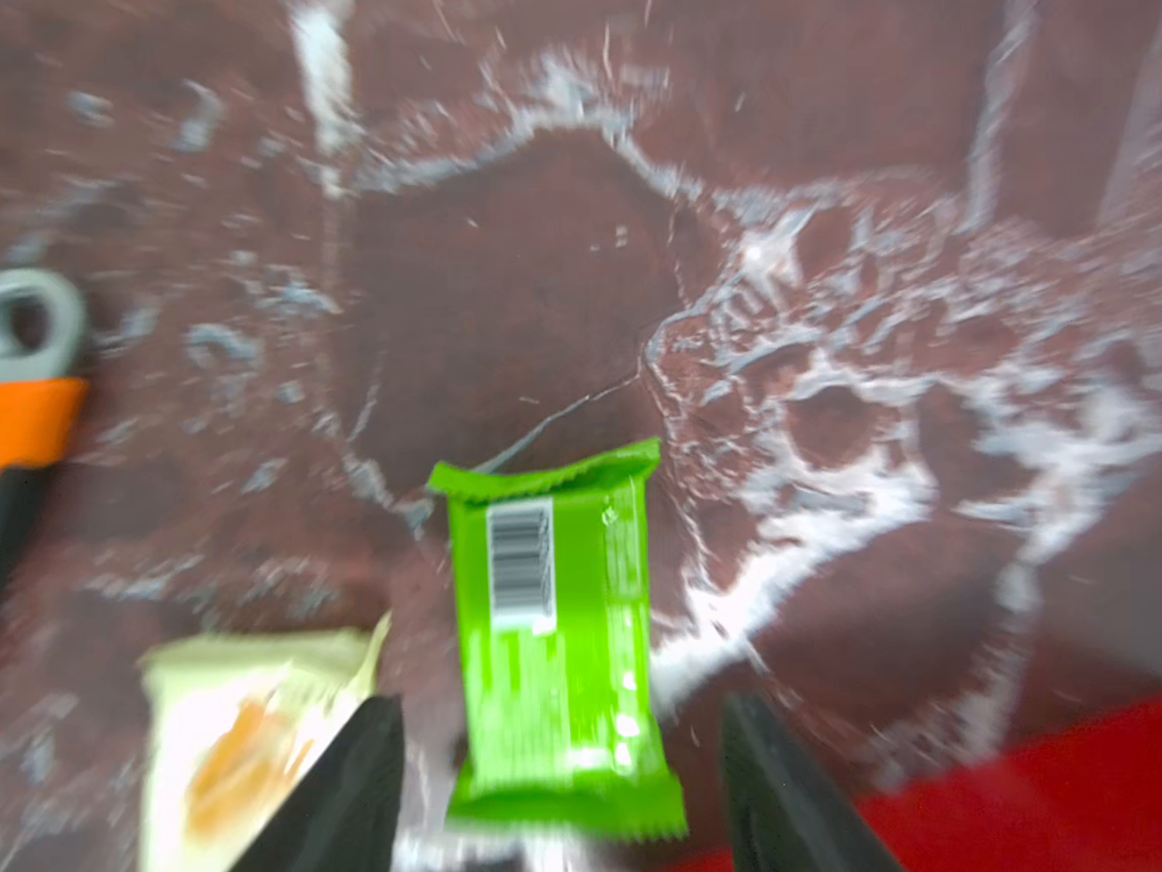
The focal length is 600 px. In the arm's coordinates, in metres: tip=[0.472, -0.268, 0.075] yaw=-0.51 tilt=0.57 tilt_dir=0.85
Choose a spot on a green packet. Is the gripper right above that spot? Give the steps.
Green packet: at (554, 588)
Spot straight below the gripper: (536, 638)
Offset right in the picture ≈ 0.004 m
Offset up in the picture ≈ 0.010 m
Picture right, in the arm's axes = (cos(yaw), sin(yaw)) = (cos(-0.51), sin(-0.51)) = (0.873, -0.488)
Picture up, in the arm's axes = (-sin(yaw), cos(yaw)) = (0.488, 0.873)
Move = offset right * picture right + offset up * picture up = 0.004 * (0.873, -0.488) + 0.010 * (0.488, 0.873) = (0.008, 0.007) m
Target = tip + move = (0.472, -0.268) + (0.008, 0.007) = (0.480, -0.261) m
Length of the move = sqrt(0.008^2 + 0.007^2) = 0.011 m
Lined up (within 0.02 m)? 0.011 < 0.02, so yes
